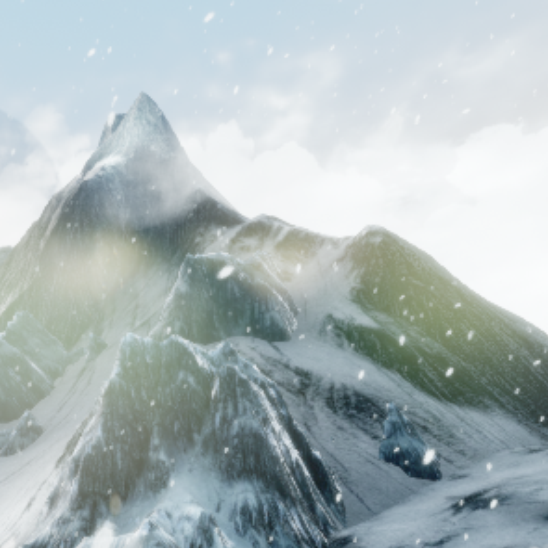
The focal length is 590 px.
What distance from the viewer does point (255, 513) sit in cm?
1276

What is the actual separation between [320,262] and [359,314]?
6.95 m

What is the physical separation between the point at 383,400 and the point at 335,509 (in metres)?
5.73

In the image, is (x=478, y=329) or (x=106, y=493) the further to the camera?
(x=478, y=329)

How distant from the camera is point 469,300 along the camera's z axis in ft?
88.1

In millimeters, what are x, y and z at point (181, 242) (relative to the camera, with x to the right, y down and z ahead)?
(-6411, -2031, 39348)

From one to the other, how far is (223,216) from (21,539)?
90.9 ft

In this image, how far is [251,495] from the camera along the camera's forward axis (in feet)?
43.8

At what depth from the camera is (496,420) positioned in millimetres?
20685

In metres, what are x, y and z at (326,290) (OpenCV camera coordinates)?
(2.17, 0.81, 27.59)

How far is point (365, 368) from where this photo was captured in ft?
71.3

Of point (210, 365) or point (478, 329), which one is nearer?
point (210, 365)

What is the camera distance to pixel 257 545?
12103 mm

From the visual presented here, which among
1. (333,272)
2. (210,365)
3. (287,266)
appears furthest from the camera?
(287,266)

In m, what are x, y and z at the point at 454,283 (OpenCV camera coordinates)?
(7.77, 0.46, 27.81)

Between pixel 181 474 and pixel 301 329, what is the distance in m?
11.4

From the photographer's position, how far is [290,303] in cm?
2604

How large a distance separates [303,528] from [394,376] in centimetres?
952

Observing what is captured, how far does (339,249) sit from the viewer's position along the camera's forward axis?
106 ft

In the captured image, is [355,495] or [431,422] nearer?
[355,495]

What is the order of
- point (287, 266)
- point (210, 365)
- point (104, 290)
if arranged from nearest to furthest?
point (210, 365)
point (287, 266)
point (104, 290)

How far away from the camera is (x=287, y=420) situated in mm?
16818

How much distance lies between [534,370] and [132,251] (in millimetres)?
25737
